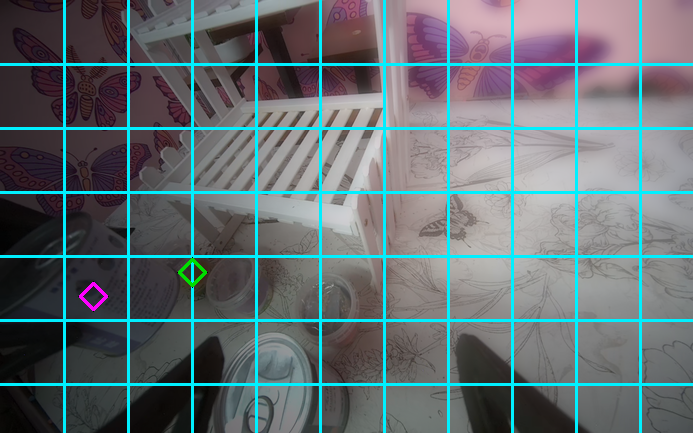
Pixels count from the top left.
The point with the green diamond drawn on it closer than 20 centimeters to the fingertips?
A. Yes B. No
B
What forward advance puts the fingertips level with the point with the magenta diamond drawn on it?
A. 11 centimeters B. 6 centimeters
B
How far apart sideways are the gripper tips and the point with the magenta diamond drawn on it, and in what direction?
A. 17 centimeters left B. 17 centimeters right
A
